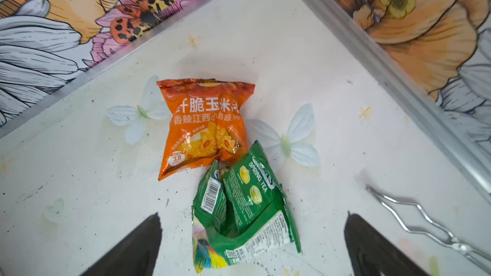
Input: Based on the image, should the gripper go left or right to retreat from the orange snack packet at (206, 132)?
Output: right
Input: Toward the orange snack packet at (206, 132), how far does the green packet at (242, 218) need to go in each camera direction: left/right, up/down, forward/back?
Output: left 1.9 inches, up 3.1 inches, forward 1.8 inches
